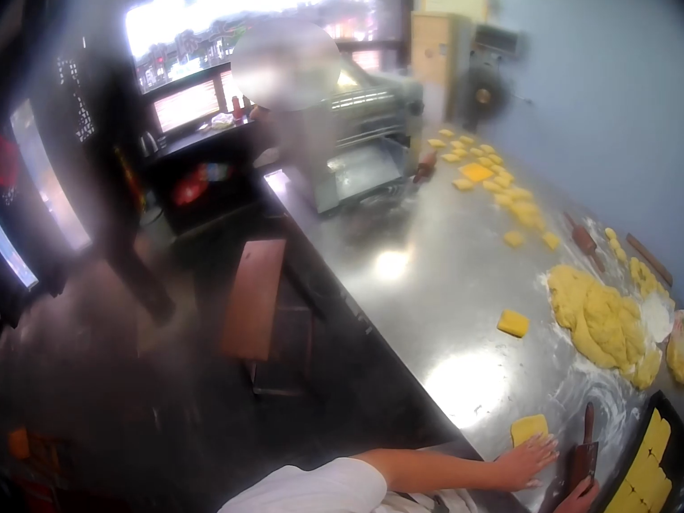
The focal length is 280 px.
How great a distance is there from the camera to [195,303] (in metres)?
1.747

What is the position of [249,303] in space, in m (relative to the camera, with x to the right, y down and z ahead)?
(-0.328, 0.167, 0.925)

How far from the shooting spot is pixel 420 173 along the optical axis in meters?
1.075

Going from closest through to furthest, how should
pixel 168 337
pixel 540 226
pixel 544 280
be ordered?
1. pixel 544 280
2. pixel 540 226
3. pixel 168 337

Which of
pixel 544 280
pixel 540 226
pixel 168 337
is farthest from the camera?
pixel 168 337

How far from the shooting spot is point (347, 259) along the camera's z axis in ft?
2.673

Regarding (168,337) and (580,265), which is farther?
(168,337)

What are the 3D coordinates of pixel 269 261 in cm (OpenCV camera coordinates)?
(-28.5, 1.9, 106.3)

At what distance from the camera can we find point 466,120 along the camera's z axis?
6.086 ft

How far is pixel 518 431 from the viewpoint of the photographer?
0.420 m

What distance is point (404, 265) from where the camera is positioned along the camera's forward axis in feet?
2.491

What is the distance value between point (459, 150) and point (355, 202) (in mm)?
703

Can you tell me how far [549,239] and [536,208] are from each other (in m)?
0.195

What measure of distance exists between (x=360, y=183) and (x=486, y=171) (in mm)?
614

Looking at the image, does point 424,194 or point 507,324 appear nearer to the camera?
point 507,324

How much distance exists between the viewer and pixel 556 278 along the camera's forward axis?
676 mm

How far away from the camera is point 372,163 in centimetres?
101.7

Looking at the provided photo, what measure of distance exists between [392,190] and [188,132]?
208.2cm

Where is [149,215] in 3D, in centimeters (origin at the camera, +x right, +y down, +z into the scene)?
(-180.5, -37.7, 210.6)

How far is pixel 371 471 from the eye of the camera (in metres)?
0.273

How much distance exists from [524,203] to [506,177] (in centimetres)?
21.7

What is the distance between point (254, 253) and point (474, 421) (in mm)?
976
